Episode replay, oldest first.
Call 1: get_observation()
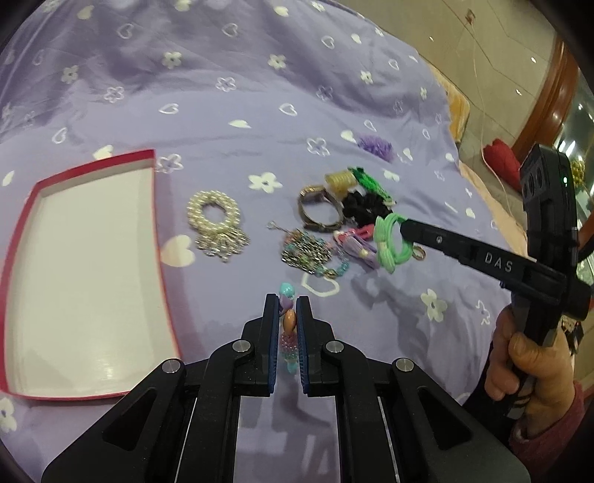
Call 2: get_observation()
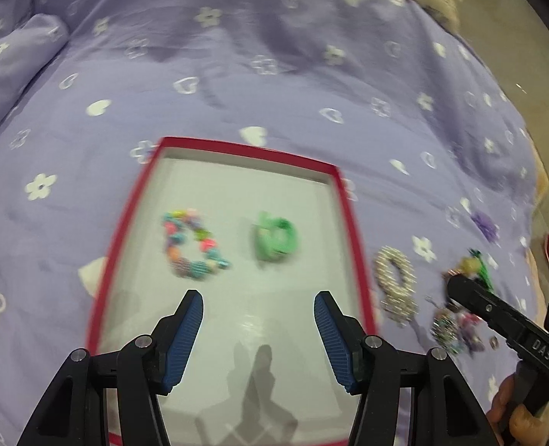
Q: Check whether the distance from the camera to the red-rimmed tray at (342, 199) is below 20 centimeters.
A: Nope.
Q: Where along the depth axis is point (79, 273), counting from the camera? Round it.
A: About 15 centimeters from the camera.
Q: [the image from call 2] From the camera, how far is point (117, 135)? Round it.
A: About 24 centimeters from the camera.
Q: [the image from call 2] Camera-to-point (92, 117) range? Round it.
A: 24 centimeters, roughly.
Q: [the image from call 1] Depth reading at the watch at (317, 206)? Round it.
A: 28 centimeters, roughly.
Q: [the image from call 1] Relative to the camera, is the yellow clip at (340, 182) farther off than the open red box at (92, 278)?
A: Yep.
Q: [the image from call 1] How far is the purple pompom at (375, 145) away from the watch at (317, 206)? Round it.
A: Somewhere around 24 centimeters.
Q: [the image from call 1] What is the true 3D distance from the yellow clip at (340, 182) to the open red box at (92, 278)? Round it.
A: It's about 31 centimeters.
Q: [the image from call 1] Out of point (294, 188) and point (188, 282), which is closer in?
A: That's point (188, 282).
